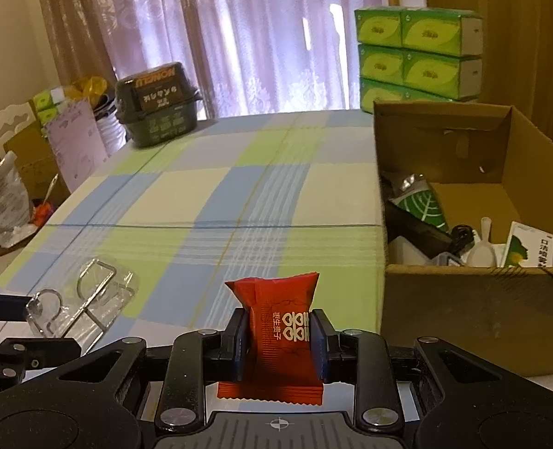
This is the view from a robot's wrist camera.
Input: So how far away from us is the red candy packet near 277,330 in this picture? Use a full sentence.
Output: The red candy packet near 277,330 is at a depth of 132 mm.
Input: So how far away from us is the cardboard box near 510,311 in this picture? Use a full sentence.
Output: The cardboard box near 510,311 is at a depth of 177 mm.
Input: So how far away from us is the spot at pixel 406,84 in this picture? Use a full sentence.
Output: The spot at pixel 406,84 is at a depth of 614 mm.
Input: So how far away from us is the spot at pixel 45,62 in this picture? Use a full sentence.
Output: The spot at pixel 45,62 is at a depth of 1612 mm.
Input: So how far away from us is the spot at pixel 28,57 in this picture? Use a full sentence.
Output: The spot at pixel 28,57 is at a depth of 1509 mm.
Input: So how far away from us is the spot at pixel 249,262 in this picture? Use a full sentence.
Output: The spot at pixel 249,262 is at a depth of 405 mm.
